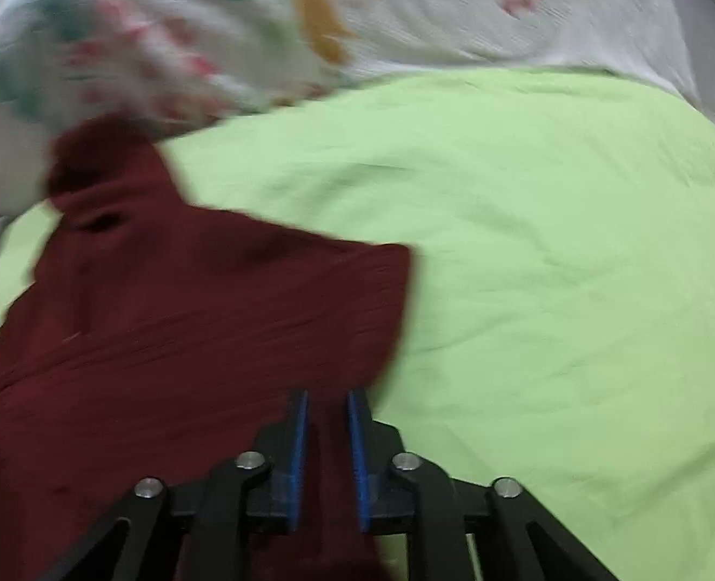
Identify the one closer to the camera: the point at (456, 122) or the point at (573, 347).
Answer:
The point at (573, 347)
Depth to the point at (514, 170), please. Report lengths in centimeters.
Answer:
Approx. 20.1 centimeters
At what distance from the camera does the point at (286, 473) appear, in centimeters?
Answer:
Approx. 7.0 centimeters
